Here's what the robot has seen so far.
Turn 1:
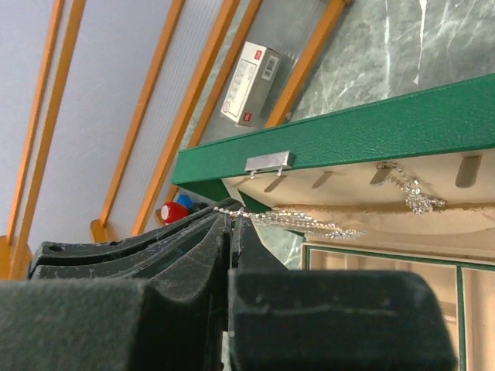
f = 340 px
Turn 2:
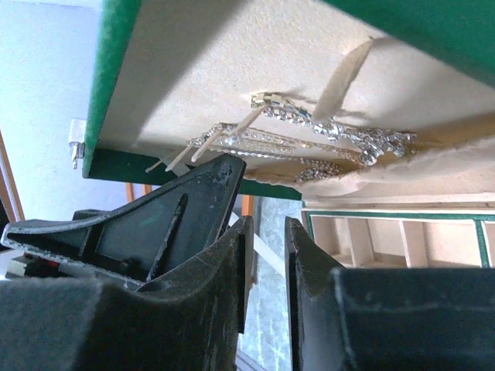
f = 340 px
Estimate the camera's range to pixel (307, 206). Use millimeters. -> The range from the camera to pixel (307, 206) is 292 mm.
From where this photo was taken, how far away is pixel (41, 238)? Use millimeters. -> From the viewpoint of this photo, pixel (41, 238) is 186 mm away.
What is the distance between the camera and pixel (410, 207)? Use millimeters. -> The range from the camera to pixel (410, 207) is 202 mm.
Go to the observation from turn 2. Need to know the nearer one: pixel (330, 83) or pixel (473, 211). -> Checking pixel (330, 83) against pixel (473, 211), the one with less depth is pixel (330, 83).
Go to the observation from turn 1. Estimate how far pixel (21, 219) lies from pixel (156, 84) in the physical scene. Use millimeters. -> The real-world distance between pixel (156, 84) and pixel (21, 219) is approximately 239 mm.
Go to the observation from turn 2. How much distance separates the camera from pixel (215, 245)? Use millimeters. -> Relative to the camera, pixel (215, 245) sits at a depth of 109 mm.
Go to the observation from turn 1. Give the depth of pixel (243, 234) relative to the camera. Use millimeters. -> Measured from the camera, pixel (243, 234) is 116 mm away.
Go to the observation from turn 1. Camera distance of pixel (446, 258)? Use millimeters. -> The camera's distance to pixel (446, 258) comes out to 258 mm.
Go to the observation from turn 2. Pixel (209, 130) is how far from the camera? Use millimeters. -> Relative to the camera, pixel (209, 130) sits at a depth of 163 mm.
